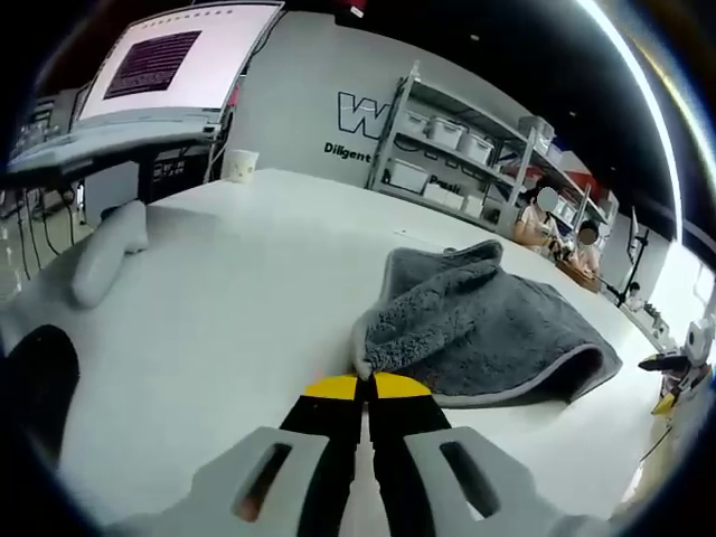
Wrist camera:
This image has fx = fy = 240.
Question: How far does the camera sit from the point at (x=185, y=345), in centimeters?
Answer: 11.3 cm from the camera.

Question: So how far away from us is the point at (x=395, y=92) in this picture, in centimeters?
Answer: About 215.1 cm from the camera.

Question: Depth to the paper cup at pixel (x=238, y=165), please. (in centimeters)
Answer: The depth is 50.2 cm.

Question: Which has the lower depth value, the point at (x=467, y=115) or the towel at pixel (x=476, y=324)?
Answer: I'd say the towel at pixel (x=476, y=324).

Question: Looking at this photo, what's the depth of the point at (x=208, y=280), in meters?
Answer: Around 0.175 m.

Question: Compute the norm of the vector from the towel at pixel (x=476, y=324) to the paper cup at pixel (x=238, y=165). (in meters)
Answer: My estimate is 0.606 m.

